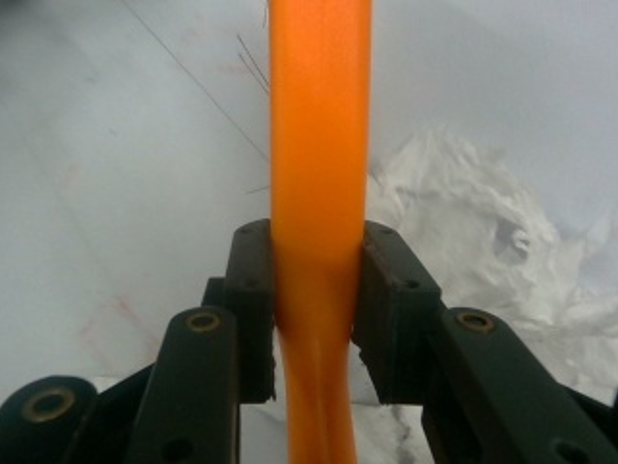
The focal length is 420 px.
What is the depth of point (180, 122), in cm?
21.0
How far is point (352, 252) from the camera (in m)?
0.09
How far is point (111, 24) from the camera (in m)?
0.24
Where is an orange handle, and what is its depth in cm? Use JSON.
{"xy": [319, 28], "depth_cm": 8.3}
